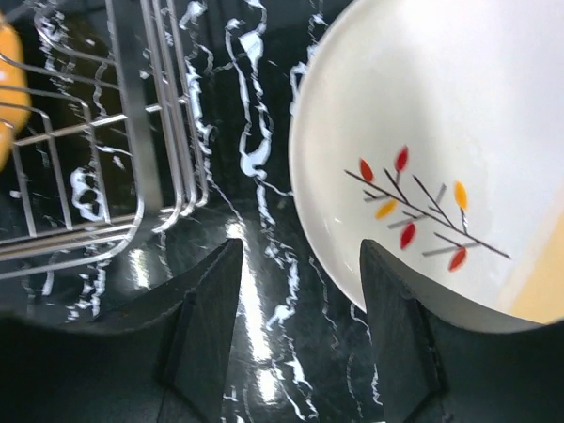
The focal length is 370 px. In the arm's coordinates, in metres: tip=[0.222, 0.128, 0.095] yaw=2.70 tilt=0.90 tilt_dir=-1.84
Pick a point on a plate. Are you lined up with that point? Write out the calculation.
Plate: at (446, 132)
Where the gripper would land if it went straight down: (318, 239)
Error right in the image ≈ 0.066 m
Error up in the image ≈ 0.055 m
Image right, in the arm's axes = (cos(yaw), sin(yaw)) = (cos(2.70), sin(2.70)) = (-0.904, 0.427)
Image up, in the arm's axes = (-sin(yaw), cos(yaw)) = (-0.427, -0.904)
Move = error right × image right + error up × image up = 0.066 × (-0.904, 0.427) + 0.055 × (-0.427, -0.904) = (-0.083, -0.022) m
Goal = tip + move = (0.222, 0.128) + (-0.083, -0.022) = (0.139, 0.106) m
Distance to move = √((-0.083)² + (-0.022)²) = 0.086 m
Lined up (within 0.02 m)? 0.086 ≥ 0.02, so no
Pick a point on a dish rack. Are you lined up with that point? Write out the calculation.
Dish rack: at (88, 237)
Where the gripper would land if it went straight down: (318, 239)
Error right in the image ≈ -0.175 m
Error up in the image ≈ -0.005 m
Image right, in the arm's axes = (cos(yaw), sin(yaw)) = (cos(2.70), sin(2.70)) = (-0.904, 0.427)
Image up, in the arm's axes = (-sin(yaw), cos(yaw)) = (-0.427, -0.904)
Move = error right × image right + error up × image up = -0.175 × (-0.904, 0.427) + (-0.005) × (-0.427, -0.904) = (0.160, -0.070) m
Goal = tip + move = (0.222, 0.128) + (0.160, -0.070) = (0.382, 0.058) m
Distance to move = √(0.160² + (-0.070)²) = 0.175 m
Lined up (within 0.02 m)? 0.175 ≥ 0.02, so no
